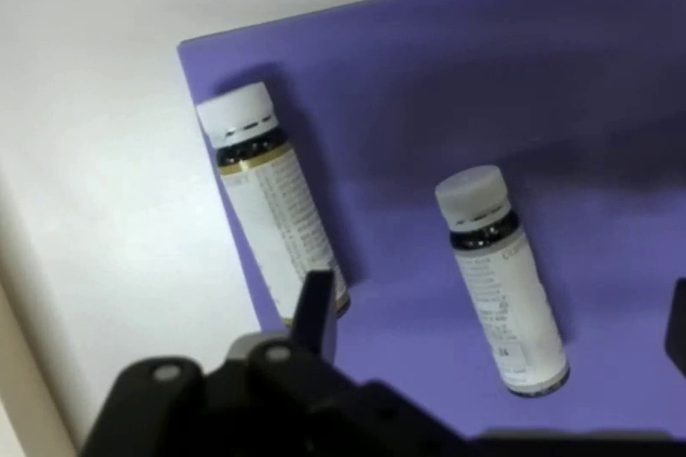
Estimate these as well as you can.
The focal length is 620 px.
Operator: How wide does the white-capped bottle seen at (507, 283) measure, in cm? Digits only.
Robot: 2.3
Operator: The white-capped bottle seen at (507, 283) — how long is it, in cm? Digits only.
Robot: 8.0
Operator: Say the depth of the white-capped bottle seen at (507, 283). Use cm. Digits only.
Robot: 19.7
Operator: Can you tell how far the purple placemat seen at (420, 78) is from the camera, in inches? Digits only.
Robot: 7.8
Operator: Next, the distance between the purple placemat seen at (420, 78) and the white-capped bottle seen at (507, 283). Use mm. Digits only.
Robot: 71
